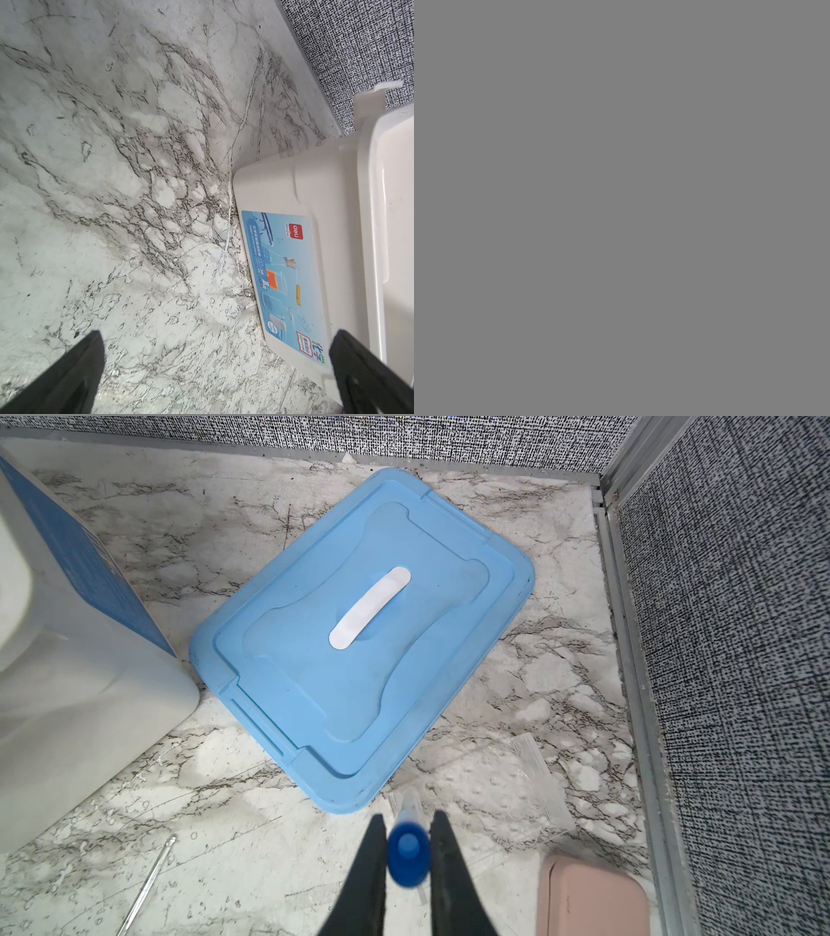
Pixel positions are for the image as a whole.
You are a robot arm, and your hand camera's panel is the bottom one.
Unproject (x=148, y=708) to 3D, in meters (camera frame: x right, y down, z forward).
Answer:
(-0.200, 0.032, 0.229)

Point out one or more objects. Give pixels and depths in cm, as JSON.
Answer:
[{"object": "held tube", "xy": [407, 849], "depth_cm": 8.4}]

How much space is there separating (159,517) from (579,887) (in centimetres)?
56.3

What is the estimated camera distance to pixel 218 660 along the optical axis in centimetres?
28.3

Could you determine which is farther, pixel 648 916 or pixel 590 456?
pixel 590 456

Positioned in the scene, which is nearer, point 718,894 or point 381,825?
point 381,825

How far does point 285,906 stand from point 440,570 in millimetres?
328

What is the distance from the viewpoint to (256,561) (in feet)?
1.120

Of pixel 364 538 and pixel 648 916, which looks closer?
pixel 648 916

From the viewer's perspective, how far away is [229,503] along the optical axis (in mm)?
368

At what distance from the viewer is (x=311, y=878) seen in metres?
0.243

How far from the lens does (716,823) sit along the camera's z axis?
10.63 inches

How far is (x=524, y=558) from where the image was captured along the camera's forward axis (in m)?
0.325

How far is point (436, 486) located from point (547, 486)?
14.7 cm

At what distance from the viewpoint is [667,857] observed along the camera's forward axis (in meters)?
0.294

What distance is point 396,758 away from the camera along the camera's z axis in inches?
10.20

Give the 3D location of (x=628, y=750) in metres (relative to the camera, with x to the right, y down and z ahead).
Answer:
(0.218, 0.077, 0.280)

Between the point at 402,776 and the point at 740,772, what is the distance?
297mm
